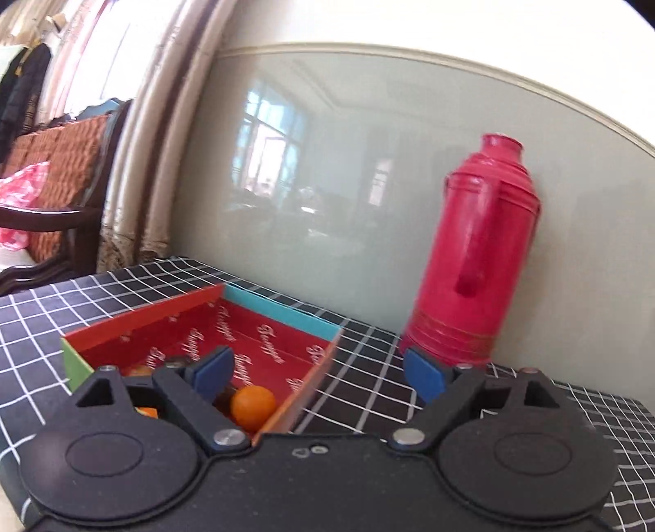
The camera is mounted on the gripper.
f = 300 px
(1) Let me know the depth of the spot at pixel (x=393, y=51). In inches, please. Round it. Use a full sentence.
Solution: The depth of the spot at pixel (x=393, y=51) is 19 inches.
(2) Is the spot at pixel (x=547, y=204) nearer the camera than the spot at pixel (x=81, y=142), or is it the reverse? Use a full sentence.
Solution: Of the spot at pixel (x=547, y=204) and the spot at pixel (x=81, y=142), the shallower in depth is the spot at pixel (x=547, y=204).
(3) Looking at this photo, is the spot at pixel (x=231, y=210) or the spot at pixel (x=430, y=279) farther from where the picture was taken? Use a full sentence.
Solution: Of the spot at pixel (x=231, y=210) and the spot at pixel (x=430, y=279), the camera is farther from the spot at pixel (x=231, y=210).
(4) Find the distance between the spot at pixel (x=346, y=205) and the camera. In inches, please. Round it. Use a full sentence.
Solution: Looking through the camera, the spot at pixel (x=346, y=205) is about 21 inches away.
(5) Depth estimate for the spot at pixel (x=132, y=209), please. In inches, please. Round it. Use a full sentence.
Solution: The distance between the lens and the spot at pixel (x=132, y=209) is 22 inches.
